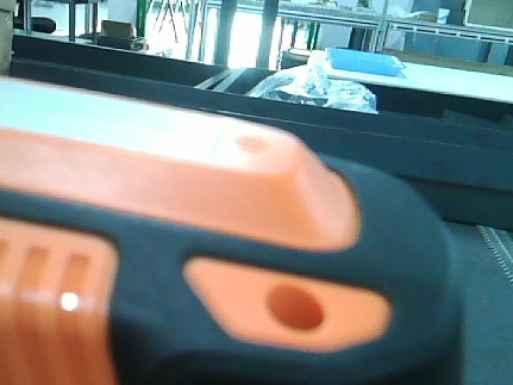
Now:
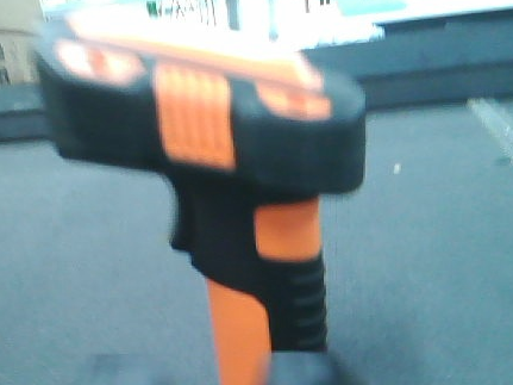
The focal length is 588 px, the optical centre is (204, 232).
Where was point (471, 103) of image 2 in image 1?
[482, 233]
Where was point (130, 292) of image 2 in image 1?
out of view
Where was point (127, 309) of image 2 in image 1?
out of view
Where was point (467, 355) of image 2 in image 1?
out of view
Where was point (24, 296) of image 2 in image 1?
out of view
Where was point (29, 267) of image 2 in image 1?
out of view
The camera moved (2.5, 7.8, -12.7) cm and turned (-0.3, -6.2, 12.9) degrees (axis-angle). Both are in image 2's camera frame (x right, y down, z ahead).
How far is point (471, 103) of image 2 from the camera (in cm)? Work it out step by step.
Same point in image 1: (482, 233)
Lens distortion: small
Corrected for the turn = (482, 233) rotated by (0.3, 6.2, -12.9) degrees = (556, 157)
Shift in x = 556 - 471 = 85 px
Pixels from centre = 556 - 204 = 352 px
Depth = (focal length · move right - pixels from centre · move ahead) / shift = (588 · 2.5 - 352 · (-12.7)) / 85 = (1470 - (-4470.4)) / 85 = 5940.4 / 85 = 69.9 cm
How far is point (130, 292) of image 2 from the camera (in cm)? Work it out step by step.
Same point in image 1: out of view, so can't triangulate
Depth by eye ≈ 40.4 cm
